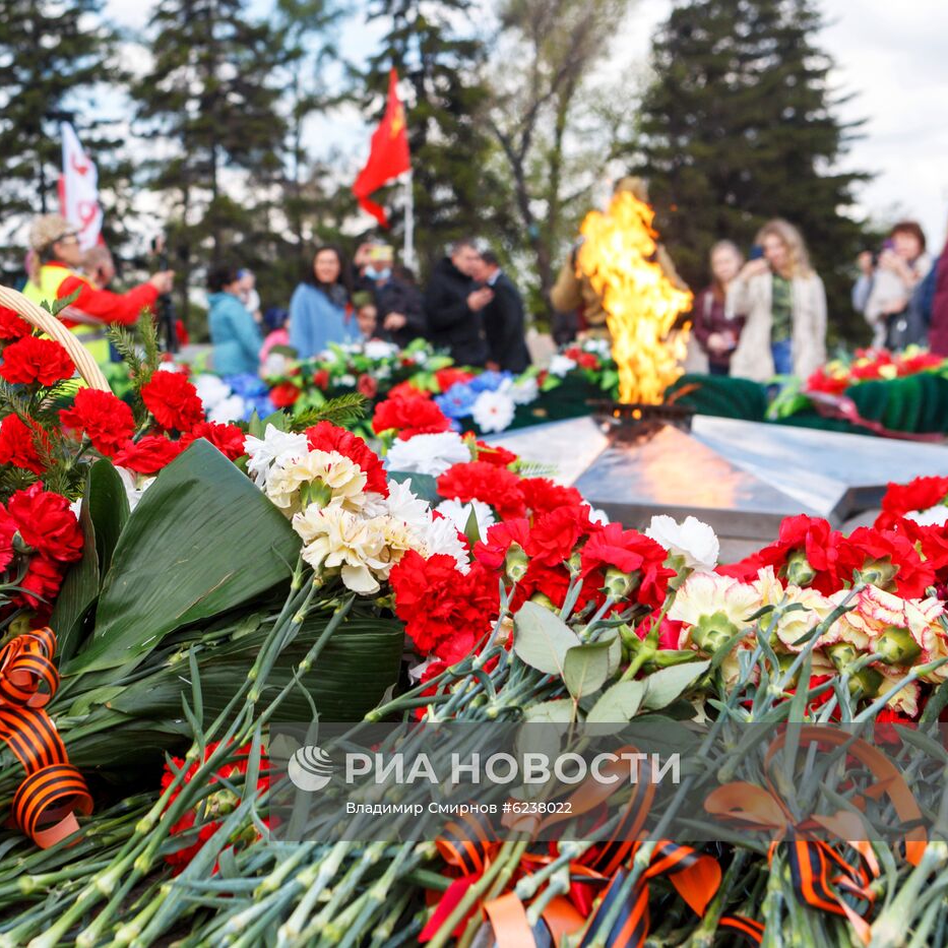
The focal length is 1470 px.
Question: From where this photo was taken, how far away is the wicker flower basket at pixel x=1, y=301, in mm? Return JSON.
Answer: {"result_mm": 1227}

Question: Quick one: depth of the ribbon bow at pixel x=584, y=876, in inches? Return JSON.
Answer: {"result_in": 30.1}

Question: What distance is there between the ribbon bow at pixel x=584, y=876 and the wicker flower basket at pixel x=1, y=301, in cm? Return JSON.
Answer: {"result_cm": 69.9}

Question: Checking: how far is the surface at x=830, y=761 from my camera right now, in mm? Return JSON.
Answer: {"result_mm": 802}

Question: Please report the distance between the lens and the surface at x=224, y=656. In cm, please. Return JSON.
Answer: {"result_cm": 94.4}

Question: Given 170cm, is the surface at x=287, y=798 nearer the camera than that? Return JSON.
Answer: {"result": true}

